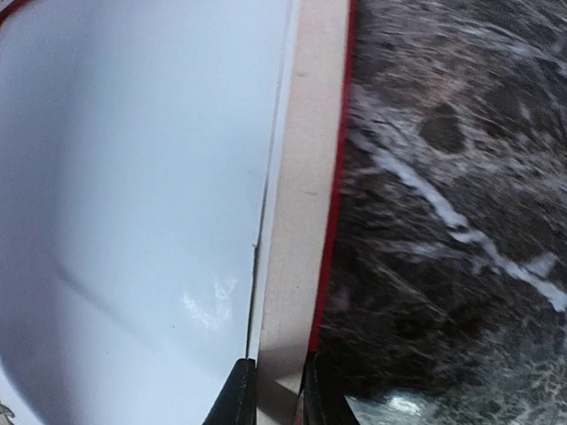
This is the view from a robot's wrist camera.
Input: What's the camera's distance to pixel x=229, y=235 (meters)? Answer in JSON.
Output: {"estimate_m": 0.11}
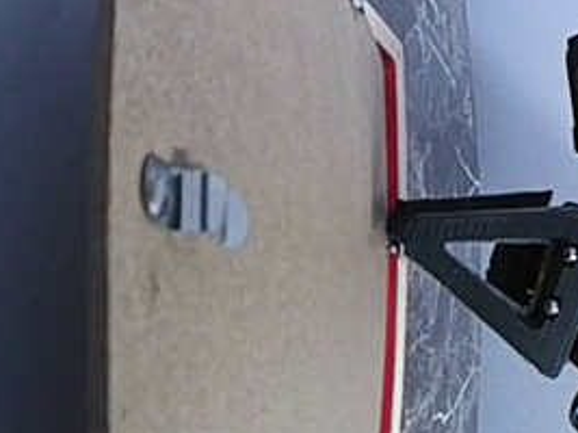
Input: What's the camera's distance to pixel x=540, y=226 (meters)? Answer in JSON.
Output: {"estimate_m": 0.28}
